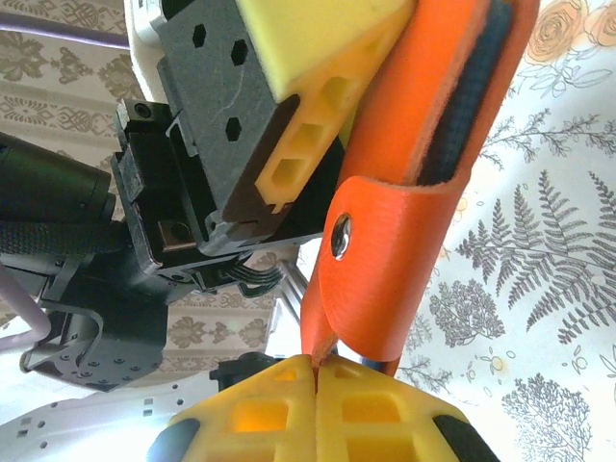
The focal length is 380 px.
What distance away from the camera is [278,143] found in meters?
0.09

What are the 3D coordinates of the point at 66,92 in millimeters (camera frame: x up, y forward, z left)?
(194, 524, 344)

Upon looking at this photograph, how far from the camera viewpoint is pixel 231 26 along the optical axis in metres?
0.09

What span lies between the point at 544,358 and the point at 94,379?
0.892 ft

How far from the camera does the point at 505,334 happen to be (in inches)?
9.96

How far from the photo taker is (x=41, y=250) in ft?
0.50

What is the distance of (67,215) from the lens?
0.16 meters

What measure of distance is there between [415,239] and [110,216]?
0.506ft

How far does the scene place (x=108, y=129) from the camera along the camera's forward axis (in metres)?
0.55

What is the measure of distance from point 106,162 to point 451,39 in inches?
23.84

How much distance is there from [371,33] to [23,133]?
614 millimetres

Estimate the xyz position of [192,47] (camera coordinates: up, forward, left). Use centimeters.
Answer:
(4.7, 9.6, 3.1)

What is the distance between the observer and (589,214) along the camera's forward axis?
21.0cm

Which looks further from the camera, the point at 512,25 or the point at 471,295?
the point at 471,295

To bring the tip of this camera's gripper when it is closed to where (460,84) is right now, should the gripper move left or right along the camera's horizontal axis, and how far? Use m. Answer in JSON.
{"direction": "right", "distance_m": 0.026}

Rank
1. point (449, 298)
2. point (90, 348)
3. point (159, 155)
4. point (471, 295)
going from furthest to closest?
point (449, 298) > point (471, 295) > point (90, 348) > point (159, 155)

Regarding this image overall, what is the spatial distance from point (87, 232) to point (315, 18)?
0.451 ft

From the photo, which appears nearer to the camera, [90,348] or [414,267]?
[414,267]

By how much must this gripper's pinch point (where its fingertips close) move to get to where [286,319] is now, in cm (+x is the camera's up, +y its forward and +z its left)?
(-11.9, 56.5, 4.4)

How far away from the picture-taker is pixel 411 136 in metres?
0.07

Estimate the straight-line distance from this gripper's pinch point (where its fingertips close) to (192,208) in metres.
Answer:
0.06

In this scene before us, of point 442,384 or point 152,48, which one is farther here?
point 442,384

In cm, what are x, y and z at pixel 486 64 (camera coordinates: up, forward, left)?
(2.9, 6.5, -3.1)

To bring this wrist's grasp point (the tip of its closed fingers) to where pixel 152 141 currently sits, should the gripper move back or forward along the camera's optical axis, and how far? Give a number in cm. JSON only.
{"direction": "forward", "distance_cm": 2.4}

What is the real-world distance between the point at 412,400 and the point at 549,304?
0.20 m

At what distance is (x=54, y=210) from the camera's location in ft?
0.51

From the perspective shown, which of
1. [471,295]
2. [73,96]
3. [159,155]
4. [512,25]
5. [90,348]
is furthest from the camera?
[73,96]
